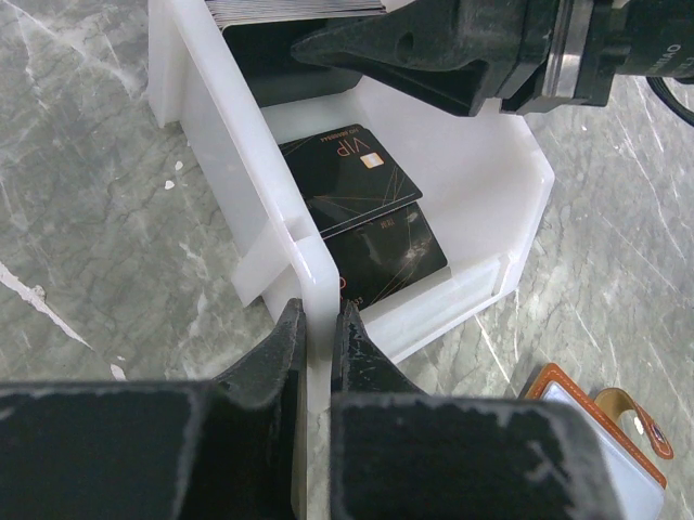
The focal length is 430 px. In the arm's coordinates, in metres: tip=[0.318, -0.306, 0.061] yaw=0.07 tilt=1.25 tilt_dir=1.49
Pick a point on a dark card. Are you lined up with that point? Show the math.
Dark card: pixel (350, 181)
Going straight down, the gripper lands at: (305, 339)
Gap right in the image ~ 0.015 m
Gap up in the image ~ 0.076 m
Image right, in the arm's axes = (cos(yaw), sin(yaw)) = (cos(0.07), sin(0.07)) = (0.998, 0.070)
Image up, in the arm's axes = (-sin(yaw), cos(yaw)) = (-0.070, 0.998)
Move = gap right * image right + gap up * image up = 0.015 * (0.998, 0.070) + 0.076 * (-0.070, 0.998) = (0.010, 0.077) m
New position = tip + move = (0.318, -0.306) + (0.010, 0.077) = (0.328, -0.229) m
Distance to move = sqrt(0.010**2 + 0.077**2) = 0.078 m
Lined up (within 0.02 m)? 0.078 >= 0.02, so no
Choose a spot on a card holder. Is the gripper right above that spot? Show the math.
Card holder: pixel (640, 484)
Going straight down, the gripper lands at: (305, 339)
Gap right in the image ~ -0.024 m, ignoring height (the point only appears right of the landing spot because of the viewpoint)
Gap up in the image ~ -0.038 m
Image right, in the arm's axes = (cos(yaw), sin(yaw)) = (cos(0.07), sin(0.07)) = (0.998, 0.070)
Image up, in the arm's axes = (-sin(yaw), cos(yaw)) = (-0.070, 0.998)
Move = gap right * image right + gap up * image up = -0.024 * (0.998, 0.070) + (-0.038) * (-0.070, 0.998) = (-0.021, -0.040) m
New position = tip + move = (0.318, -0.306) + (-0.021, -0.040) = (0.297, -0.346) m
Distance to move = sqrt((-0.021)**2 + (-0.040)**2) = 0.045 m
Lined up (within 0.02 m)? 0.045 >= 0.02, so no
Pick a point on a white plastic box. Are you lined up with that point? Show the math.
White plastic box: pixel (483, 173)
Going straight down, the gripper lands at: (305, 339)
Gap right in the image ~ 0.069 m
Gap up in the image ~ 0.074 m
Image right, in the arm's axes = (cos(yaw), sin(yaw)) = (cos(0.07), sin(0.07)) = (0.998, 0.070)
Image up, in the arm's axes = (-sin(yaw), cos(yaw)) = (-0.070, 0.998)
Move = gap right * image right + gap up * image up = 0.069 * (0.998, 0.070) + 0.074 * (-0.070, 0.998) = (0.064, 0.079) m
New position = tip + move = (0.318, -0.306) + (0.064, 0.079) = (0.382, -0.227) m
Distance to move = sqrt(0.064**2 + 0.079**2) = 0.102 m
Lined up (within 0.02 m)? 0.102 >= 0.02, so no
